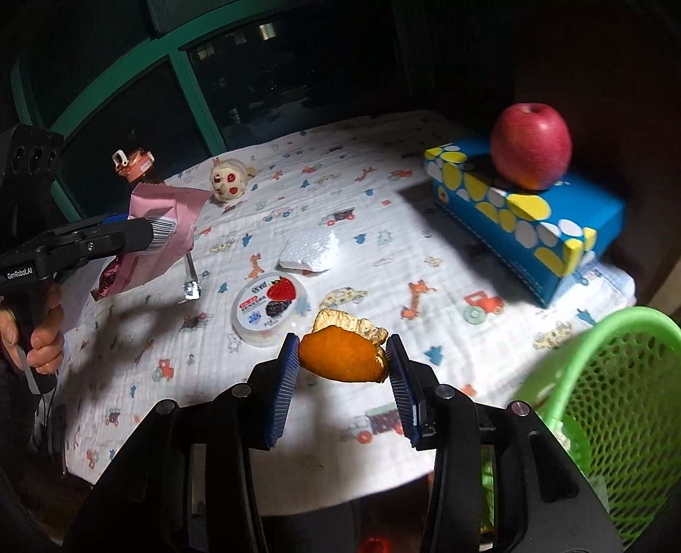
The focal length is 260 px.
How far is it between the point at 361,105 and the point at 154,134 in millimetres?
608

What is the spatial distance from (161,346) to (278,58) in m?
0.695

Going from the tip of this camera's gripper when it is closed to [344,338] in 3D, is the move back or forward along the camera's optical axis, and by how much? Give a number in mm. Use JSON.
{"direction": "back", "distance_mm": 22}

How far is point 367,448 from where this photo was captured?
6.68 inches

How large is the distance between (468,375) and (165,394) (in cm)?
32.8

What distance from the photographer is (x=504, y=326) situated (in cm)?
20.4

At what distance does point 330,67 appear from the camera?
0.547m

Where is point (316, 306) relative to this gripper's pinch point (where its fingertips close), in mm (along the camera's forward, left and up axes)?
(153, 30, 2)

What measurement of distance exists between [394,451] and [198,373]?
223 millimetres

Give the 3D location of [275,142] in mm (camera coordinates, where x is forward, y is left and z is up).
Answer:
(647, 186, 368)

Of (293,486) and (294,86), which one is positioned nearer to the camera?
(293,486)

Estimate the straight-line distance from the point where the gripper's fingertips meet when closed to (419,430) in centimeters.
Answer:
6.8

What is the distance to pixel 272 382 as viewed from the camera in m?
0.083

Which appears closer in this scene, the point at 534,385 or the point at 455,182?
the point at 534,385

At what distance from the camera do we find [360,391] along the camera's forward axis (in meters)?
0.205

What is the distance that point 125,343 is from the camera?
31.3cm

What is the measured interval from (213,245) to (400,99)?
0.667m

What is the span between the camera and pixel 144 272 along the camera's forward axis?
0.148m

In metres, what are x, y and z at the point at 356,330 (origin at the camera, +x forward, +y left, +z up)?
(0.122, -0.006, -0.026)

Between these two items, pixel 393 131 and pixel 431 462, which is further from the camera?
pixel 393 131

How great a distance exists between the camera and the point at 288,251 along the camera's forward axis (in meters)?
0.320

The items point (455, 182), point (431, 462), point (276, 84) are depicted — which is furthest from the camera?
point (276, 84)

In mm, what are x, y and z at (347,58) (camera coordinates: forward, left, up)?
(536, -15, 589)

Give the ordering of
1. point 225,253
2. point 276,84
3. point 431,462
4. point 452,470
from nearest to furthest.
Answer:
point 452,470 < point 431,462 < point 225,253 < point 276,84

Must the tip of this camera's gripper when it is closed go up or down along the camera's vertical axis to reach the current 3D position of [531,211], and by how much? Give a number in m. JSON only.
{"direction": "up", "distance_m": 0.090}

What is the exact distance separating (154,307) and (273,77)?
0.615 m

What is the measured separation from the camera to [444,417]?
66 millimetres
